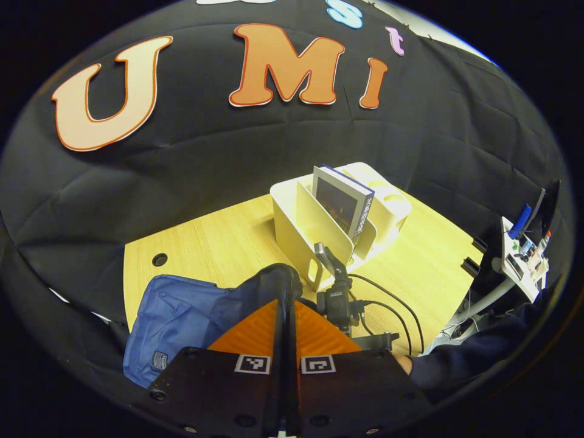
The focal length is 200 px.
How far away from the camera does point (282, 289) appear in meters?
0.145

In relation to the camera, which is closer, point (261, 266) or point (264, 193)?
point (261, 266)

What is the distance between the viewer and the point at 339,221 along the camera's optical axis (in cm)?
46.2

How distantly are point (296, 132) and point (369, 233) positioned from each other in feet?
1.345

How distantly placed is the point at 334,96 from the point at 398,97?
49.0 cm

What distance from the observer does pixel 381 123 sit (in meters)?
0.755

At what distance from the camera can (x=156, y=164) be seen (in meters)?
0.376

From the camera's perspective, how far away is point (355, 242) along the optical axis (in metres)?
0.465

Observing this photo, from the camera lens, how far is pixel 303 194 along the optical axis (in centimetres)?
49.2

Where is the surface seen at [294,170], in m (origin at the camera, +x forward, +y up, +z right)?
(0.673, 0.200, 0.011)

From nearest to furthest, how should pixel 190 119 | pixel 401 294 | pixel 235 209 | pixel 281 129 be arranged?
pixel 190 119, pixel 401 294, pixel 281 129, pixel 235 209

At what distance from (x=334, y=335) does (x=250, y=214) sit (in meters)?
0.584

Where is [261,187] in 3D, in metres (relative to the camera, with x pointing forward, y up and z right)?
(0.653, 0.126, -0.103)

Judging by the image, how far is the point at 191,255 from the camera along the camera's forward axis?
0.493 metres

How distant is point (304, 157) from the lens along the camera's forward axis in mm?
658

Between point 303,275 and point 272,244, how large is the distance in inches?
5.50

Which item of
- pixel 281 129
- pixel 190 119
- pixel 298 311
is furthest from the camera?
pixel 281 129

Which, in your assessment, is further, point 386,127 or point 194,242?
point 386,127

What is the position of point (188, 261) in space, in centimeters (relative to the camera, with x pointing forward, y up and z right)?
(47.6, -13.6, -29.1)

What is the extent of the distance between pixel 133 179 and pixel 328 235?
0.524m

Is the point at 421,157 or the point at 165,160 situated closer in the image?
the point at 165,160

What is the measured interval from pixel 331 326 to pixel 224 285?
40.5cm

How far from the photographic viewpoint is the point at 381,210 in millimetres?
483
